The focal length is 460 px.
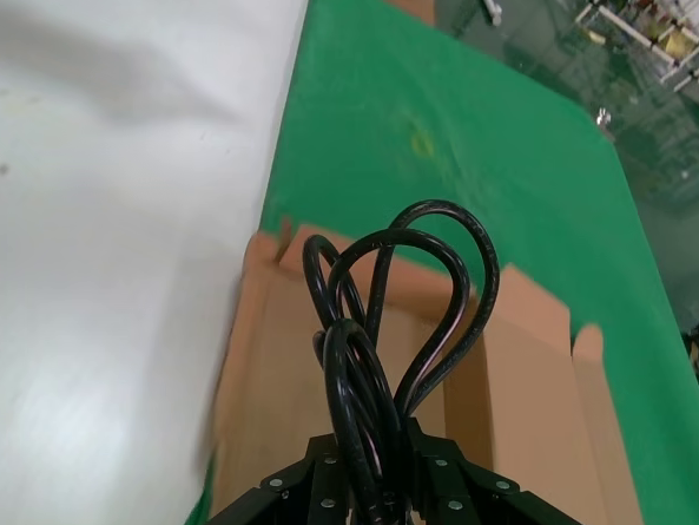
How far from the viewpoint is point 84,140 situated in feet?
1.242

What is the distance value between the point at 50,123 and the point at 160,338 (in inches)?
8.07

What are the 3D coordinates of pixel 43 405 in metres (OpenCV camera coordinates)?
(-0.188, 0.087, 0.279)

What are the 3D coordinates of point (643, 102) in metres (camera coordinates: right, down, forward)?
(2.221, -1.214, 3.472)

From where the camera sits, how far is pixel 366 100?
1.850 ft

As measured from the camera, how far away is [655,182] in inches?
115.34

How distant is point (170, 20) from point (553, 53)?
130.51 inches

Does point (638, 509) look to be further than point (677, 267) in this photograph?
No

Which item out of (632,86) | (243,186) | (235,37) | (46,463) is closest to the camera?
(46,463)

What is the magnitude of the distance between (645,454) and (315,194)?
44.5cm

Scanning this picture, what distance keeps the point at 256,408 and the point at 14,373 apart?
152mm

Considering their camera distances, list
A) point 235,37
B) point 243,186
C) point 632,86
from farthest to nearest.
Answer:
point 632,86 > point 235,37 > point 243,186

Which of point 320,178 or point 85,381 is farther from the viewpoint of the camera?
point 320,178

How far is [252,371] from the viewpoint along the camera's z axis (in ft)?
1.097

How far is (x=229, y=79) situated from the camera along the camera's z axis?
489 millimetres

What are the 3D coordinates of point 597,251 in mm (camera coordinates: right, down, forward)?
(342, -15, 635)

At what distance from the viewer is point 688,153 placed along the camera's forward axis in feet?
11.048

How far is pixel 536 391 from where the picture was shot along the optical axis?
0.428 m

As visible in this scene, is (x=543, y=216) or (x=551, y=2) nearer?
(x=543, y=216)

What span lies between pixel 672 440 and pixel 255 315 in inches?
19.40

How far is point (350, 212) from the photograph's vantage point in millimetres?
462

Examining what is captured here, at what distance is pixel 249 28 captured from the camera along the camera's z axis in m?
0.545

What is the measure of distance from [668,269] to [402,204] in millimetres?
2606
